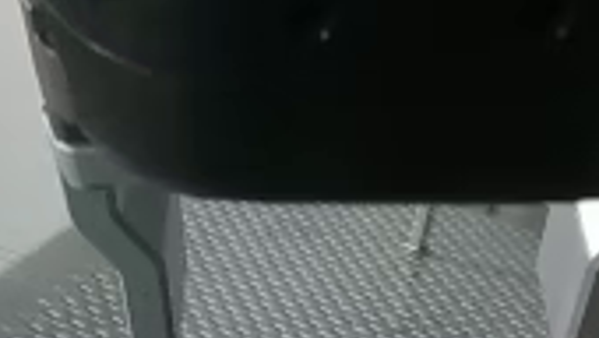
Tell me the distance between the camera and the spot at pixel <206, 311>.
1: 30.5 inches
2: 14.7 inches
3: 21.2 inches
1: 30.5 inches
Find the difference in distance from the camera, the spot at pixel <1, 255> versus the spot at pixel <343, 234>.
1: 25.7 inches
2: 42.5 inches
2: 42.5 inches
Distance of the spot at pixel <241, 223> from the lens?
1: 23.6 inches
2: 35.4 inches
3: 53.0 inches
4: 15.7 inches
2: 35.4 inches
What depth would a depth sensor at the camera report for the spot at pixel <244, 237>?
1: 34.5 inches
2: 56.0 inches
1: 34.5 inches
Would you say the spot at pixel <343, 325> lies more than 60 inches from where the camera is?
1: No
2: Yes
1: No
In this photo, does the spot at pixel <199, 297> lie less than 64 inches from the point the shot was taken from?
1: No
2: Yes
2: Yes
